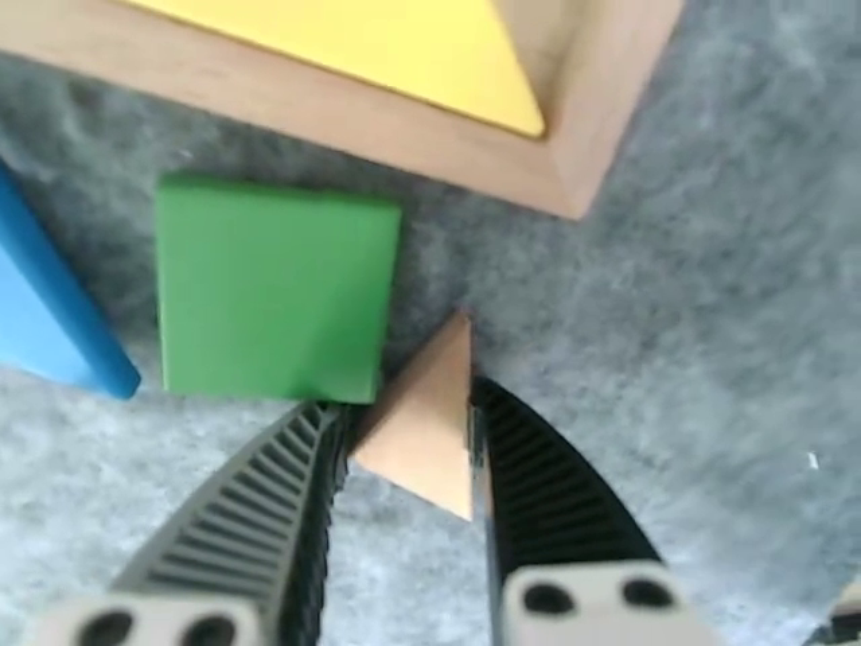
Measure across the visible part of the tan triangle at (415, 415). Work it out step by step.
Physical size ≈ 2.1 cm
Opposite edges: (364, 416), (469, 415)
Apparent size = sqrt((469 - 364)^2 + (416 - 415)^2) = 105 px
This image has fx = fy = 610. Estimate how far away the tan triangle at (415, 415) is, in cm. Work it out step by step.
Depth = focal length * physical size / apparent size = 610 * 2.1 / 105 = 12.2 cm
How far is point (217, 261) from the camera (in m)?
0.095
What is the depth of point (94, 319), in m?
0.098
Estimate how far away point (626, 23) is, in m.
0.085
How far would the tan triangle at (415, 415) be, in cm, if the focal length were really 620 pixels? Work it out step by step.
Depth = focal length * physical size / apparent size = 620 * 2.1 / 105 = 12.4 cm
